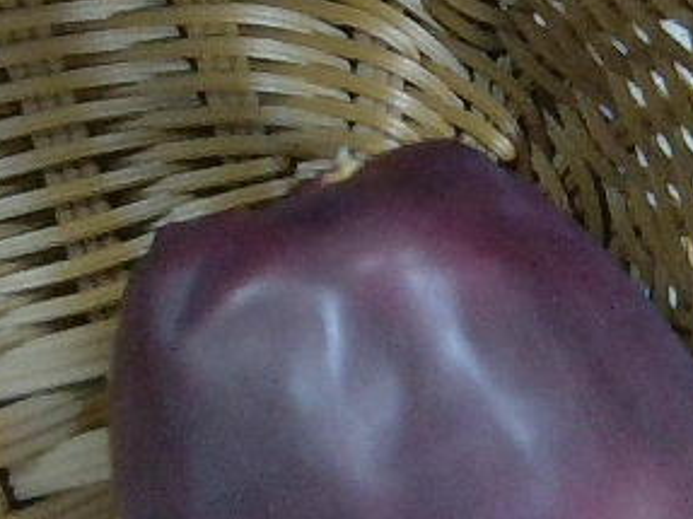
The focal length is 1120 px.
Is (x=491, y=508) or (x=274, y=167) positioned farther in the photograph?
(x=274, y=167)

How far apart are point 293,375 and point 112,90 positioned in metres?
0.067

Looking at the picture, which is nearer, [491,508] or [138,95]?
[491,508]

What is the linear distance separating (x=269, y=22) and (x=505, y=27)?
0.132 feet

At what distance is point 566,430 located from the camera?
14.1 cm

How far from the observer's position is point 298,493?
0.137 meters

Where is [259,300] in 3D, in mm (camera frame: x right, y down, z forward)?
(-10, 5, 135)

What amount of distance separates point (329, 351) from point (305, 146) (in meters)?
0.059

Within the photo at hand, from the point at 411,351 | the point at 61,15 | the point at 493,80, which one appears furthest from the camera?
the point at 493,80

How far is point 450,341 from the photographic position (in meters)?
0.137

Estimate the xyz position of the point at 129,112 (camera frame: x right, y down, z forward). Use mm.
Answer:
(-35, -23, 177)

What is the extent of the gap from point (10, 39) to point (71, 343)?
49 mm

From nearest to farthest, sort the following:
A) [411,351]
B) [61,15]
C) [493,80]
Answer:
[411,351]
[61,15]
[493,80]

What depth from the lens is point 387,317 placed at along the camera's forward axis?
0.444ft

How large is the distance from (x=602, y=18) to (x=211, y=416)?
0.089 m

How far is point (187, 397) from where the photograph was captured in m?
0.137

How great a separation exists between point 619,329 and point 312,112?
64 mm

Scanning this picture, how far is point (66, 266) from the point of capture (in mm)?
178

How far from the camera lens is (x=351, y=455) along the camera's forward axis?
136mm

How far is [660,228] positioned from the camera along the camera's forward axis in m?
0.197

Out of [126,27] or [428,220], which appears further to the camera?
[126,27]

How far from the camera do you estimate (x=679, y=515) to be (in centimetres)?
14.8

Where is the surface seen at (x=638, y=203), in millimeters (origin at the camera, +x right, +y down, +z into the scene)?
(51, -10, 196)
